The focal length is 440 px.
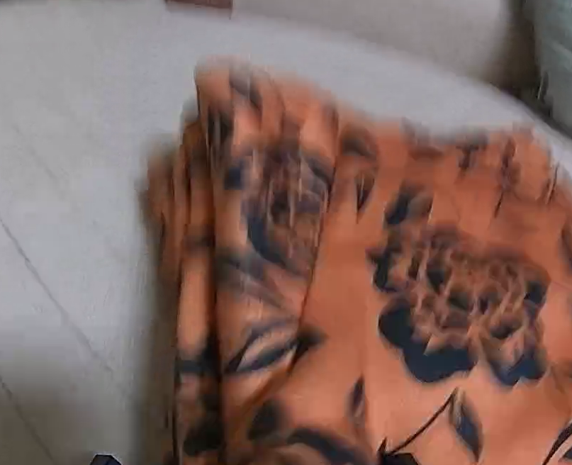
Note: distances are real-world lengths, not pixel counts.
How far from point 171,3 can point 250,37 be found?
135 mm

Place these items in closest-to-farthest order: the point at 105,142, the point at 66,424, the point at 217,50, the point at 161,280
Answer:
the point at 66,424
the point at 161,280
the point at 105,142
the point at 217,50

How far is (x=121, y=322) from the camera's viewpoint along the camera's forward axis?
0.523ft

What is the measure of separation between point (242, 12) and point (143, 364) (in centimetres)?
47.6

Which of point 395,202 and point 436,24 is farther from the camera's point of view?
point 436,24

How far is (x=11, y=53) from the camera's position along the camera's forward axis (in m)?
0.33

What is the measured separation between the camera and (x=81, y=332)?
0.15 m

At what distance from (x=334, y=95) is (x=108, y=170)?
216 millimetres

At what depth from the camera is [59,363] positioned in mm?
139

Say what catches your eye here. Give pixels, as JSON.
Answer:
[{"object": "orange floral garment", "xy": [394, 358]}]

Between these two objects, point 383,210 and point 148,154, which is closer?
point 383,210

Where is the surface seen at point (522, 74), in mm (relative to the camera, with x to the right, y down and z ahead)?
(338, -250, 543)

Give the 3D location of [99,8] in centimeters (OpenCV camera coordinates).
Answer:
(-20.8, -28.6, 44.6)

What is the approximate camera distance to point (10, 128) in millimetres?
242

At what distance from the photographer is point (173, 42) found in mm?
391

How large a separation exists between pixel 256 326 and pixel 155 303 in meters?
0.08

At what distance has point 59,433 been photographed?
121 mm

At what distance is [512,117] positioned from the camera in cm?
49.8
